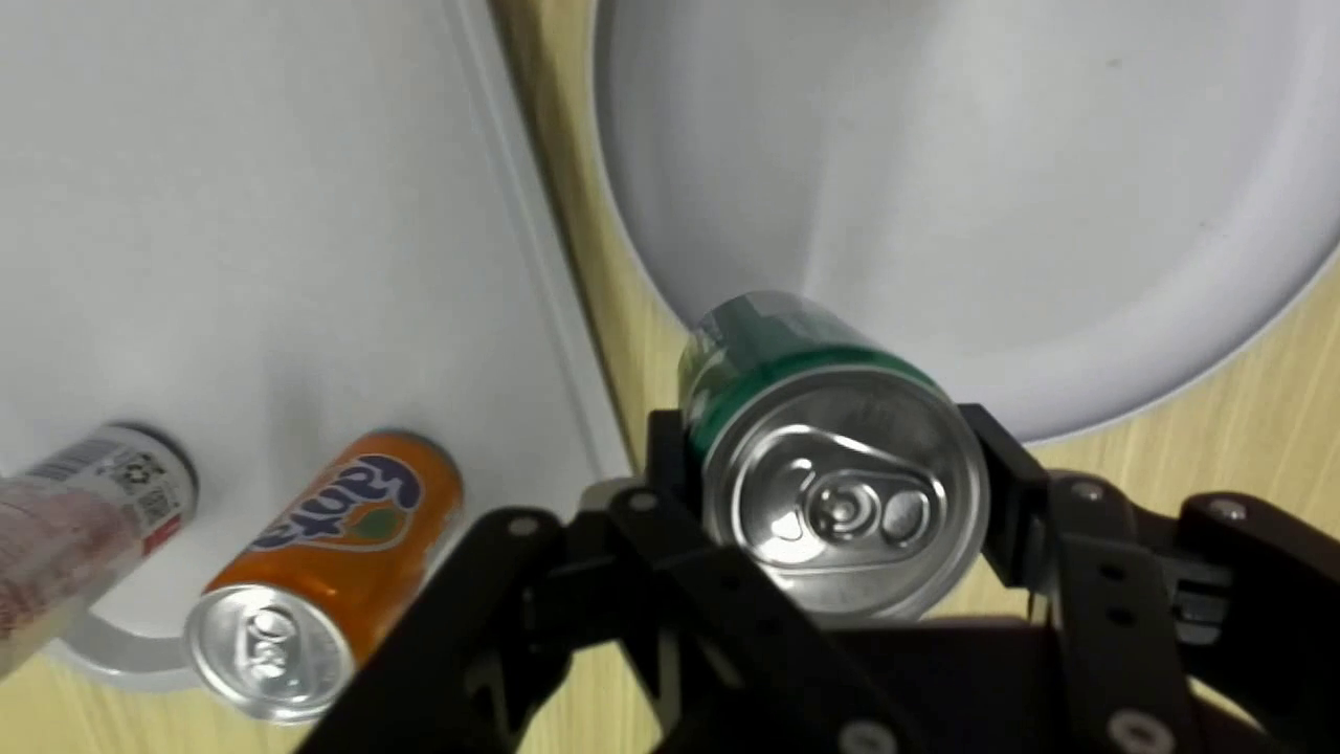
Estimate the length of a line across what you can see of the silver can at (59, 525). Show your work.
Physical size ≈ 5.4 cm
Edges: (17, 474), (111, 589)
Size in the image = √((111 - 17)² + (589 - 474)²) = 149 px
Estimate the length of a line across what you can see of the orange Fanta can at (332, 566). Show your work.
Physical size ≈ 11.4 cm
Edges: (225, 698), (433, 443)
Size in the image = √((433 - 225)² + (698 - 443)²) = 329 px
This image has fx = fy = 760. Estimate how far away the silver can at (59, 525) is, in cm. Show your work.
Distance from the camera = focal length × physical size / size in the image = 760 × 5.4 / 149 = 27.5 cm
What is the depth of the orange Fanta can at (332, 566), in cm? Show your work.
Distance from the camera = focal length × physical size / size in the image = 760 × 11.4 / 329 = 26.3 cm
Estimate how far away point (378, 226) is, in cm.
29.3
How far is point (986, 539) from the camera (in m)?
0.147
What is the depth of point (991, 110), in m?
0.263
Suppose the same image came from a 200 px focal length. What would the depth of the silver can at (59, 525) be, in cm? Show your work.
Distance from the camera = focal length × physical size / size in the image = 200 × 5.4 / 149 = 7.2 cm
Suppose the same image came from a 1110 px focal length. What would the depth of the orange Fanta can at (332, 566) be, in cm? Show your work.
Distance from the camera = focal length × physical size / size in the image = 1110 × 11.4 / 329 = 38.5 cm
